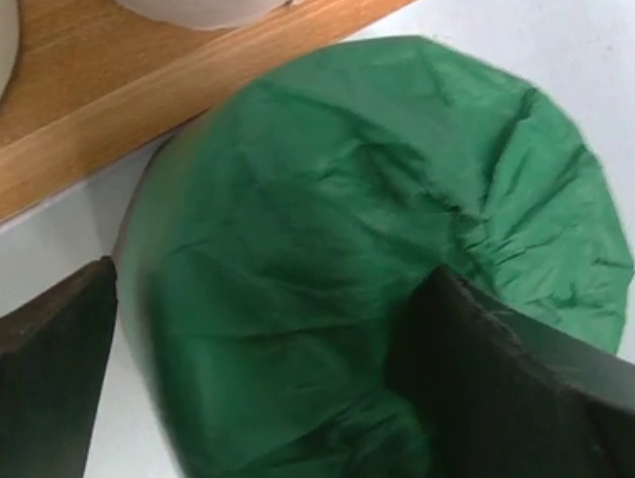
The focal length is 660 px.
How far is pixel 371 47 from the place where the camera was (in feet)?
0.403

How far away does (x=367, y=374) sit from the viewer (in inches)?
4.68

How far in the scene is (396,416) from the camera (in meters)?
0.120

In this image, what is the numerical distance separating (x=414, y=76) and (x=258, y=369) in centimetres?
6.0

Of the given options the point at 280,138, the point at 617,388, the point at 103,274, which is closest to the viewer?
the point at 617,388

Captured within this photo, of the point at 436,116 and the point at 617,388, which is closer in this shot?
the point at 617,388

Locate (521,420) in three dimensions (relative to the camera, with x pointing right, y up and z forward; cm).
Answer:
(2.8, -2.5, 9.3)

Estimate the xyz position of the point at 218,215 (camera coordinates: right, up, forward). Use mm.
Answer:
(-17, 4, 113)

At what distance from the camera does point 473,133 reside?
0.123 m

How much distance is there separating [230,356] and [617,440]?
0.211ft

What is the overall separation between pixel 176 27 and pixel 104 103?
0.036 metres

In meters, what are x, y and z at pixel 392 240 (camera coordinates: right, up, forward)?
(0.013, 0.000, 0.117)

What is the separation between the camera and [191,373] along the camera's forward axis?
4.50 inches

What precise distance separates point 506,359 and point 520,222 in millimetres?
45

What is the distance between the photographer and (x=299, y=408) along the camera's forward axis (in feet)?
0.379

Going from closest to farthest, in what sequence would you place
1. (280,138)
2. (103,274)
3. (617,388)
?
(617,388), (280,138), (103,274)

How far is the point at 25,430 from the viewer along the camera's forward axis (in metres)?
0.097

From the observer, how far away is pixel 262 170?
11.2cm

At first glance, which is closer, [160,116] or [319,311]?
[319,311]

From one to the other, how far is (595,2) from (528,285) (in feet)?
0.634

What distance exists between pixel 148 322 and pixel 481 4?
20.4 centimetres

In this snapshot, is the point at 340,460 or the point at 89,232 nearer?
the point at 340,460

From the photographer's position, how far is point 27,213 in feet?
0.706
